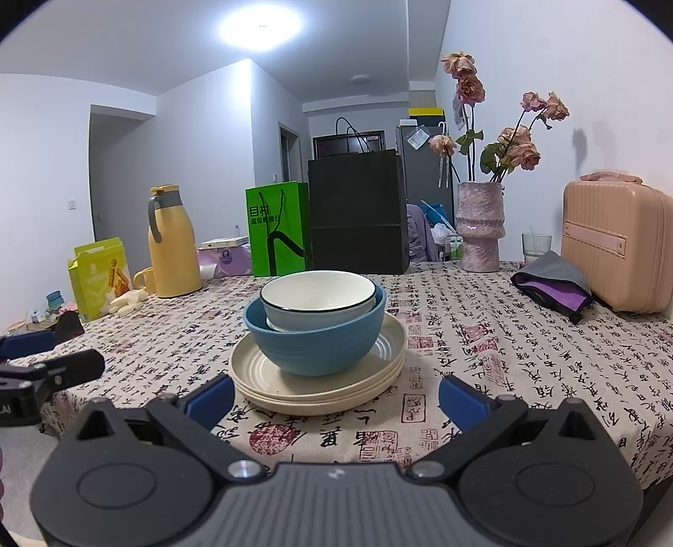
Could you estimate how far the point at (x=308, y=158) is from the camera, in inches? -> 185.5 inches
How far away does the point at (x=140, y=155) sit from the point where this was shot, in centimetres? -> 309.9 centimetres
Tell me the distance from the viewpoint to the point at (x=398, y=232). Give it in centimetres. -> 78.6 centimetres
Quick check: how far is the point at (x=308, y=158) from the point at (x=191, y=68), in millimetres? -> 2523 millimetres
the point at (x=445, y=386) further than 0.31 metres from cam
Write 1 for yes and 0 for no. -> 0
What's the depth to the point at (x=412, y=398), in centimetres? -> 30.1 centimetres
